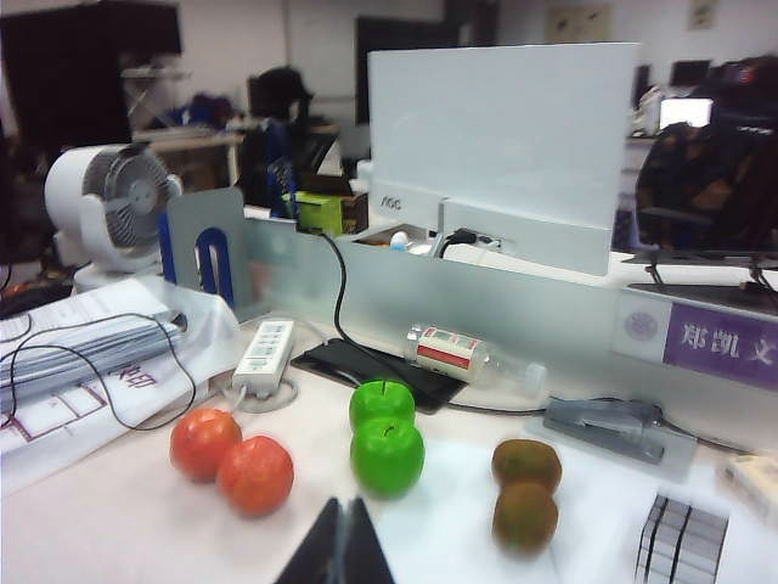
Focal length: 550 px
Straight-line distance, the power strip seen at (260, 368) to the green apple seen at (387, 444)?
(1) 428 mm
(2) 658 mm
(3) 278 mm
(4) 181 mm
3
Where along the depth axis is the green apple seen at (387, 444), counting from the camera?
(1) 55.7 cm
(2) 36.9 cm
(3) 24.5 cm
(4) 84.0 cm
1
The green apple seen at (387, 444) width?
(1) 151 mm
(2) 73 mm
2
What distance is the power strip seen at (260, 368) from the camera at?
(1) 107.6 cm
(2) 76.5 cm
2
